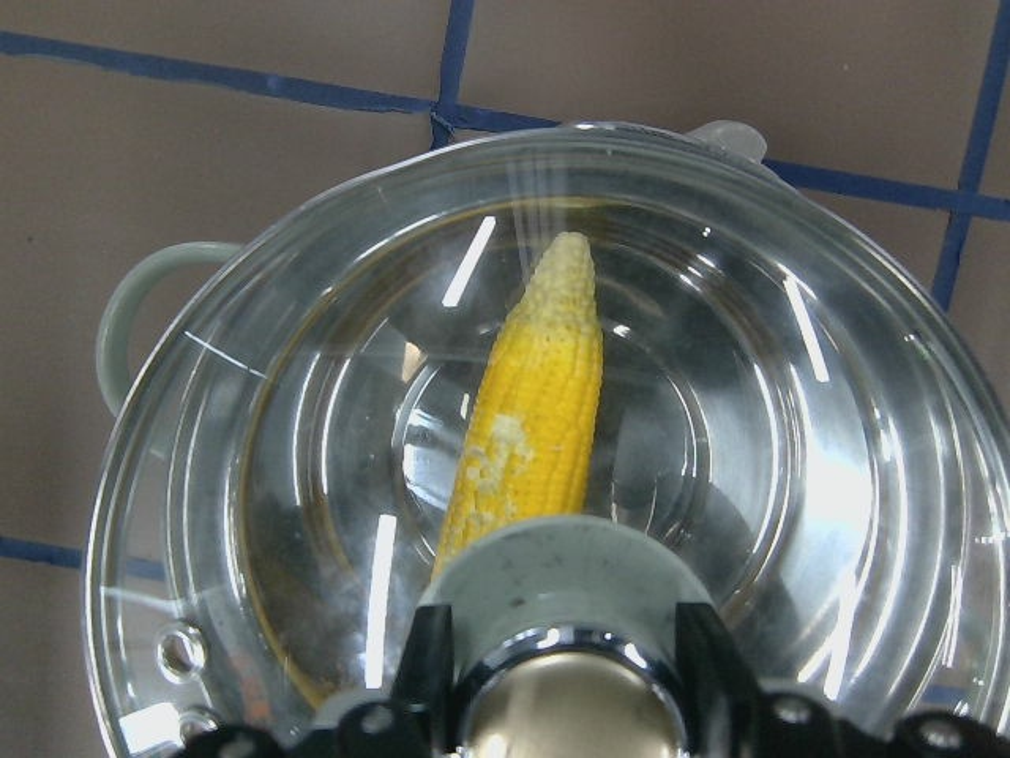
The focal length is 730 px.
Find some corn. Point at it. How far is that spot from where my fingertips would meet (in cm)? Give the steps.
Where the fingertips would meet: pixel (562, 643), depth ≈ 16.0 cm
Corn: pixel (527, 446), depth ≈ 25.6 cm
Ahead = object depth - fingertip depth = 25.6 - 16.0 = 9.6 cm
Right of the fingertips ≈ -0.5 cm
Down from the fingertips ≈ -3.4 cm
Total distance = √(ahead² + right² + down²) = √(9.6² + (-0.5)² + (-3.4)²) = 10.2 cm
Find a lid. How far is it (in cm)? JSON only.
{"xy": [800, 430], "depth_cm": 26.4}
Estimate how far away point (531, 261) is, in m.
0.255
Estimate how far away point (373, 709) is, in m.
0.111
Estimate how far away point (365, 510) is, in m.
0.279
